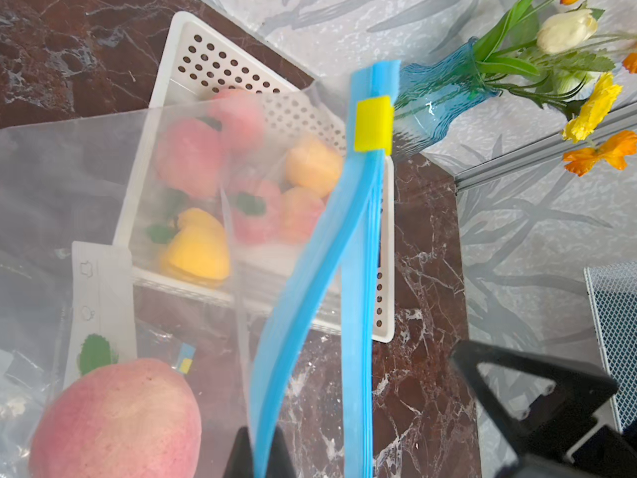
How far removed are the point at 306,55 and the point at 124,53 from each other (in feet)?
1.02

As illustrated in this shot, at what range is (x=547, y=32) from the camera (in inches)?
16.19

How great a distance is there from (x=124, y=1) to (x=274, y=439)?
47.2 centimetres

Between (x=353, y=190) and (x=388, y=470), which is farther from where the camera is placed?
(x=388, y=470)

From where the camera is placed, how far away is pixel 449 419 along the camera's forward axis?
2.068ft

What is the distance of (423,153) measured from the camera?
825 millimetres

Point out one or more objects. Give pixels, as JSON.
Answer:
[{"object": "yellow slider", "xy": [373, 124]}]

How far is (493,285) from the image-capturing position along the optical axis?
2.721ft

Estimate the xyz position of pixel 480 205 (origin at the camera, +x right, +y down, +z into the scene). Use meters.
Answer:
(0.382, -0.073, 0.900)

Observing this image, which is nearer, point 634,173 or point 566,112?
point 566,112

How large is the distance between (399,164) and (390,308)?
350 mm

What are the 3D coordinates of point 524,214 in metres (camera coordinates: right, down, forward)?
(0.439, -0.048, 0.827)

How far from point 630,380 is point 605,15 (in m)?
0.49

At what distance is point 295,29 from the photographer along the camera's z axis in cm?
53.9

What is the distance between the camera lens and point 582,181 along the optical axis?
773 mm

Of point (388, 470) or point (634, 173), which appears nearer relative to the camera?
point (388, 470)

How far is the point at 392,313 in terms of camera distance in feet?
1.45

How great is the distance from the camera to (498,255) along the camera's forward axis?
2.756 feet
